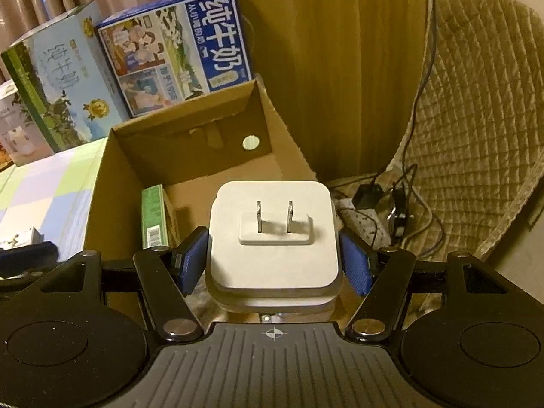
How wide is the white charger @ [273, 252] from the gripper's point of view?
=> 50 mm
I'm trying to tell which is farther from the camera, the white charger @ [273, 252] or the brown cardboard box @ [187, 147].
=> the brown cardboard box
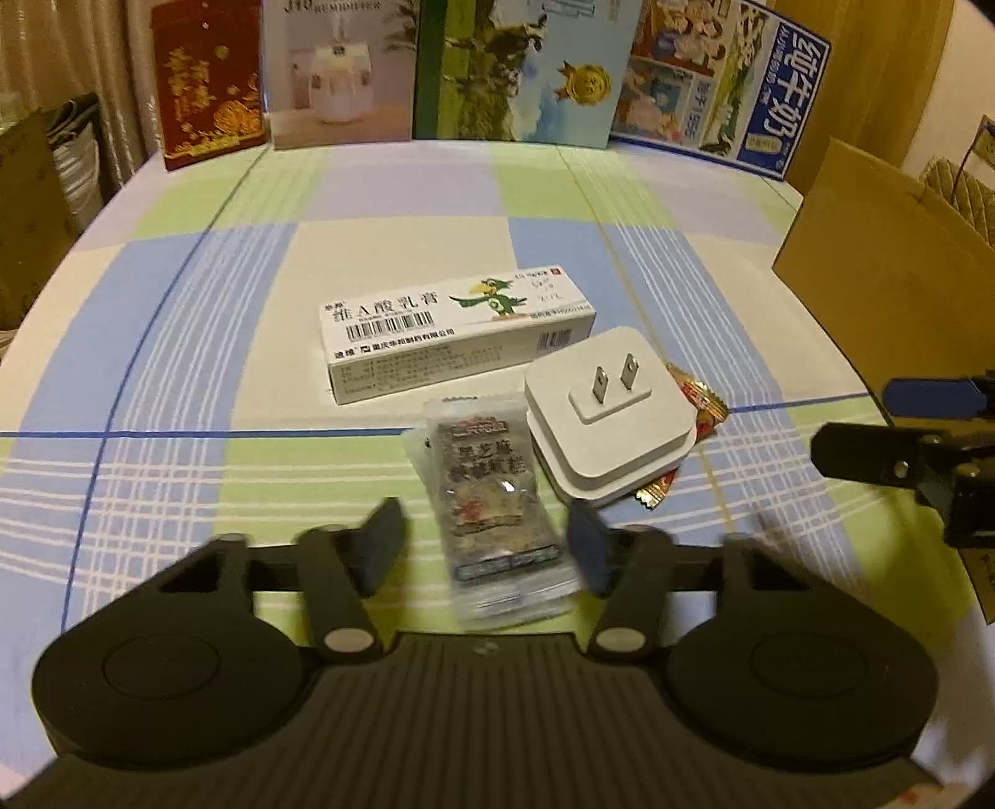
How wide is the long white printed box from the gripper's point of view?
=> 45 mm
